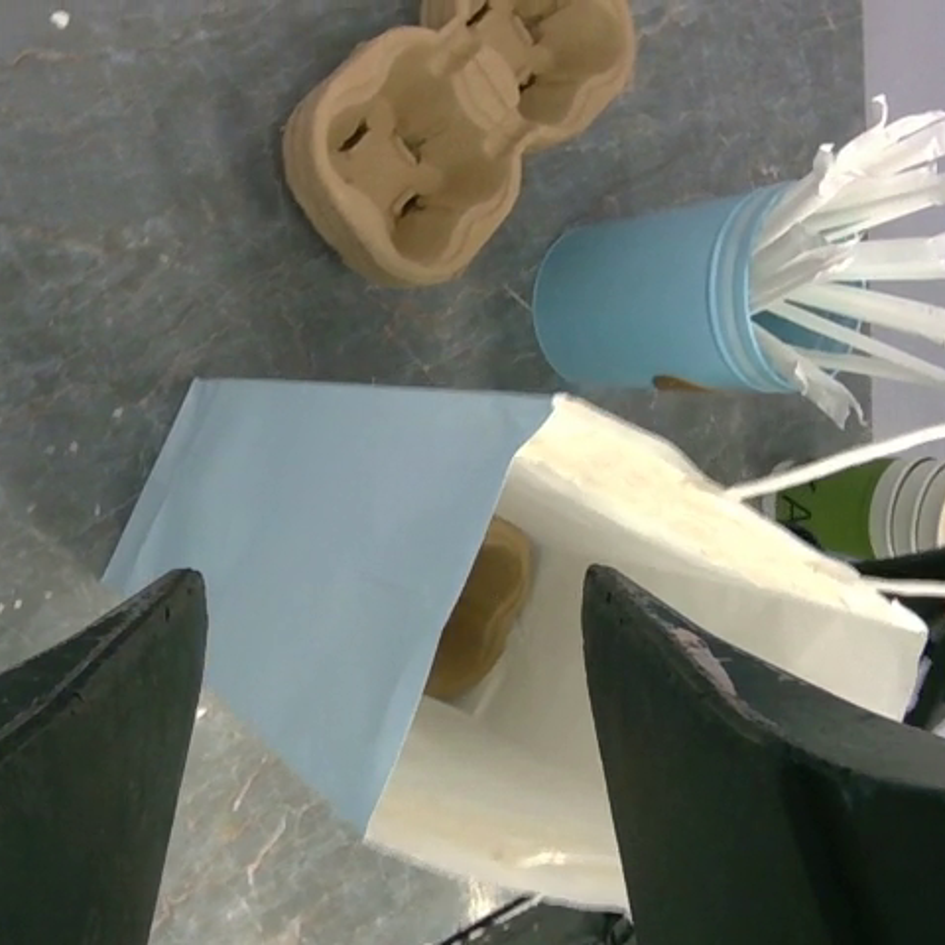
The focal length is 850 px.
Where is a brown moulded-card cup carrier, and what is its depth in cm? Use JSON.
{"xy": [477, 87], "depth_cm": 41.6}
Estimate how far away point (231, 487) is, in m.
0.343
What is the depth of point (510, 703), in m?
0.481
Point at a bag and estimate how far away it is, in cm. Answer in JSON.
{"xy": [327, 491], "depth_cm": 27.5}
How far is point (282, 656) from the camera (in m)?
0.257
